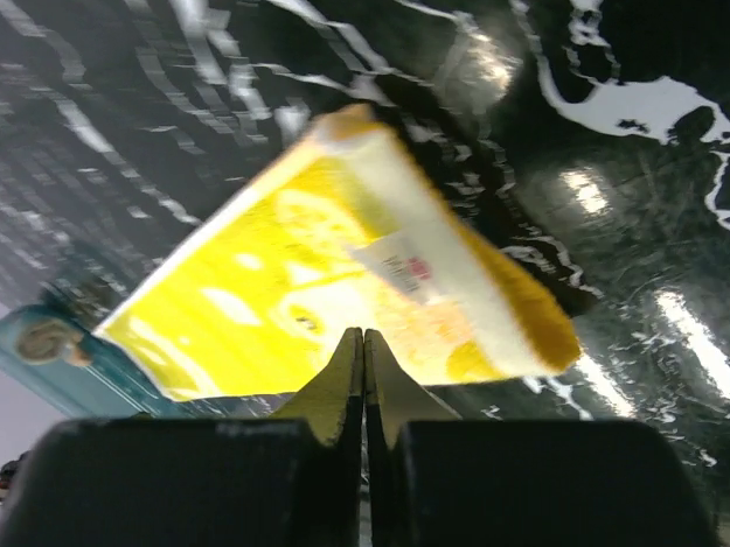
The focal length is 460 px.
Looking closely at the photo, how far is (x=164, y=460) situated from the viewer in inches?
1.27

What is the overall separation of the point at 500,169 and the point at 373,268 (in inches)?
2.20

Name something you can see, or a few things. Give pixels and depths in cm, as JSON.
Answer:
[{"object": "towel", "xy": [306, 273], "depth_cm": 20.4}]

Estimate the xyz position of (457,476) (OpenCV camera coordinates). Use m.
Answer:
(0.006, 0.014, 0.031)

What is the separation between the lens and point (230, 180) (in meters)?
0.20

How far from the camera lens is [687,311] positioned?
0.441ft

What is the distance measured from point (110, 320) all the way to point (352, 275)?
0.36 m

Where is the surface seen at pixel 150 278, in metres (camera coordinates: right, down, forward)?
(-0.155, 0.003, 0.330)

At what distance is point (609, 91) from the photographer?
0.339 ft

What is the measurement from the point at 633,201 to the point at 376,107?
0.249 ft

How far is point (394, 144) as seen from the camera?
0.415ft

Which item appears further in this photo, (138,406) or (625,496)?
(138,406)

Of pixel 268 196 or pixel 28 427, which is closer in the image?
pixel 268 196

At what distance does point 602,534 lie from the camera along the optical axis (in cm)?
2.9

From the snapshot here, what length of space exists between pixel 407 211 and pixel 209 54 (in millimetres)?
87

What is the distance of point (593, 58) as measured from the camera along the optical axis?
0.10 metres

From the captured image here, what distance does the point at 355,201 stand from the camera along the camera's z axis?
0.481ft

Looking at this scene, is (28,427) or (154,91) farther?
(28,427)
